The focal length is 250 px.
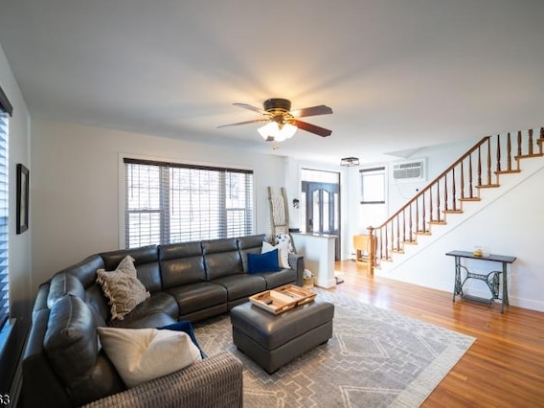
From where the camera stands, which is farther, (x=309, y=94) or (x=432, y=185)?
(x=432, y=185)

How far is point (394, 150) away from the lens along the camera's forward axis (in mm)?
4933

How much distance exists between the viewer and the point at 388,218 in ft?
19.4

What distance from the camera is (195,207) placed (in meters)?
4.20

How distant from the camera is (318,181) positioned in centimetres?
642

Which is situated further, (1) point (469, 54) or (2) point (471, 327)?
(2) point (471, 327)

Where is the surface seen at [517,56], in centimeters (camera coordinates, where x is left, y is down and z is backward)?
(-170, -102, -180)

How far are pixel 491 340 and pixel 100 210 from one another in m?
5.07

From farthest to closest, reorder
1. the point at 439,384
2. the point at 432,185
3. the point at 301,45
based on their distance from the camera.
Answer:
the point at 432,185, the point at 439,384, the point at 301,45

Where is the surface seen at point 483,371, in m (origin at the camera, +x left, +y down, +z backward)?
(-1.95, 1.55, -2.39)

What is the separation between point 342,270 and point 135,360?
520 cm

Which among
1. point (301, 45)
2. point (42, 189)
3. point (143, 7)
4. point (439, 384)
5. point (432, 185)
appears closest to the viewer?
point (143, 7)

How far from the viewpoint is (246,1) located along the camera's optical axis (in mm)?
1254

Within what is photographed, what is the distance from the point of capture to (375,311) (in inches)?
142

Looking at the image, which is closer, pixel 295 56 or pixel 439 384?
pixel 295 56

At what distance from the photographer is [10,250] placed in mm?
1940

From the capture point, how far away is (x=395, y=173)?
5.91 metres

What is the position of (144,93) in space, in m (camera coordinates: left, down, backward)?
(1.19, -1.02, -2.29)

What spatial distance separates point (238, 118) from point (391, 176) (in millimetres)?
4444

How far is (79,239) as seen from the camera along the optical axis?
3231 mm

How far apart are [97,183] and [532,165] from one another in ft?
20.3

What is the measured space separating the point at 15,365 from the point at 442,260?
5.74 m

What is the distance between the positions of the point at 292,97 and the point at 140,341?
2.22m
